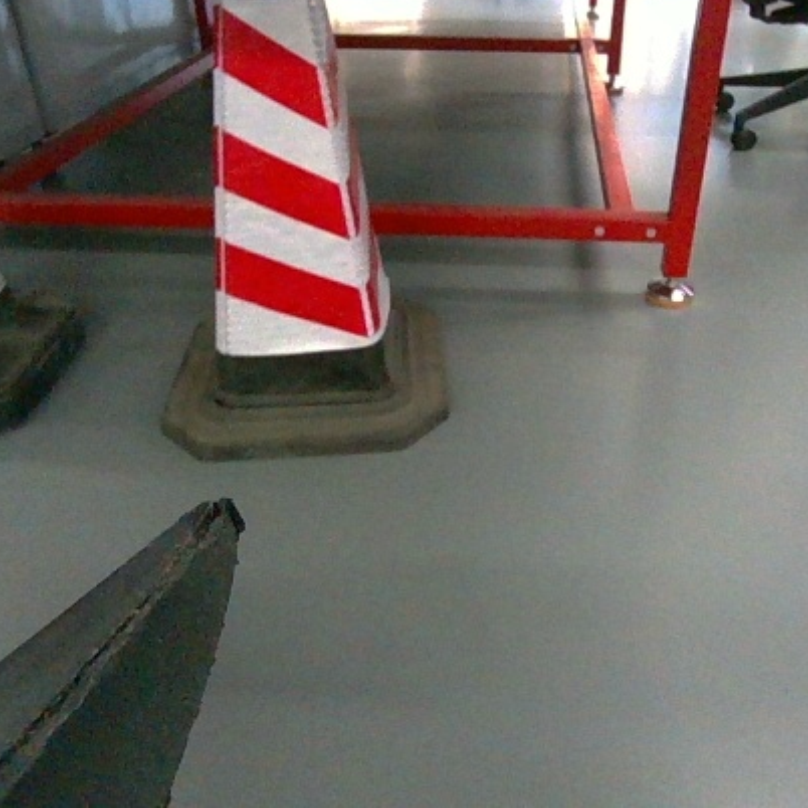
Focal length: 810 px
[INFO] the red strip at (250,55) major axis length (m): 0.126
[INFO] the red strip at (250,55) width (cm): 5.4
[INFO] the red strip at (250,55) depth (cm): 86.7
